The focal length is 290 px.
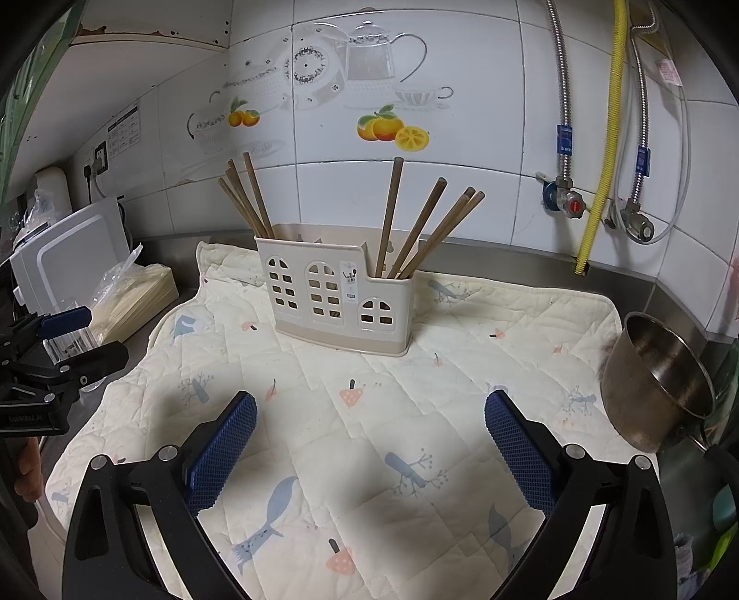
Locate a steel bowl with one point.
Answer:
[661, 379]

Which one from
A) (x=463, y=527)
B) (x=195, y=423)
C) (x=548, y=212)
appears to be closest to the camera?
(x=463, y=527)

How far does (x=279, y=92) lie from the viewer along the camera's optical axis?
0.32 metres

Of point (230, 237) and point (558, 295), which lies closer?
point (558, 295)

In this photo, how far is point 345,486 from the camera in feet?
0.70

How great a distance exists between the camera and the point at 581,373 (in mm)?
304

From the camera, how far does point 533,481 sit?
60 millimetres

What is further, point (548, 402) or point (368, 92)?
point (368, 92)

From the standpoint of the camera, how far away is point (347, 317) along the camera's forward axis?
0.34 metres

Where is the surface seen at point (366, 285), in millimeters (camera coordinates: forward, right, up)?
(305, -2, 30)

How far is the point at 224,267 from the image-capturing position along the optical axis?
1.501ft

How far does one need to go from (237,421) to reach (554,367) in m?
0.38

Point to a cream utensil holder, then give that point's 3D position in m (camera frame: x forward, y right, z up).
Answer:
[340, 300], at (0.326, -0.033, 0.015)

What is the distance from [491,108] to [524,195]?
132mm

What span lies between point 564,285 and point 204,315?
0.58 metres

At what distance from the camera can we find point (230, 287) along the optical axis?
46.7 centimetres

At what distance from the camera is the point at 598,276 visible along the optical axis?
0.34 m

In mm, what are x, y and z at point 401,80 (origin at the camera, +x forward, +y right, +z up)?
(285, 44, 315)

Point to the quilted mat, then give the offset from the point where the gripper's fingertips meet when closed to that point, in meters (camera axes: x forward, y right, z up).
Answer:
(370, 416), offset (0.149, 0.000, -0.068)

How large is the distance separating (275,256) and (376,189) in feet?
0.58

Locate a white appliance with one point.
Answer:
[69, 254]
